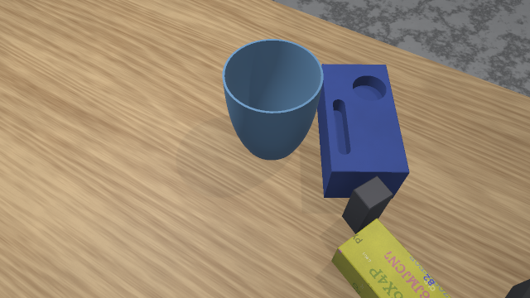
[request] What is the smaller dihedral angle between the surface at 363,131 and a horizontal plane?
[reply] 0°
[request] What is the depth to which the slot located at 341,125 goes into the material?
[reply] 1.8 cm
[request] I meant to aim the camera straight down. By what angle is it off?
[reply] 33°
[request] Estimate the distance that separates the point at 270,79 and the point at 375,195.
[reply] 16.5 cm
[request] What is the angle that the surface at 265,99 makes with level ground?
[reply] 76°
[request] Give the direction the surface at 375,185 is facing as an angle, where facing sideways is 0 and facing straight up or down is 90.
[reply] 90°
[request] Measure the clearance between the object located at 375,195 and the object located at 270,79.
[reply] 7.2 cm
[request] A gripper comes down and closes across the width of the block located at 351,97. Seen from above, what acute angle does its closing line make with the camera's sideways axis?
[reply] 1°
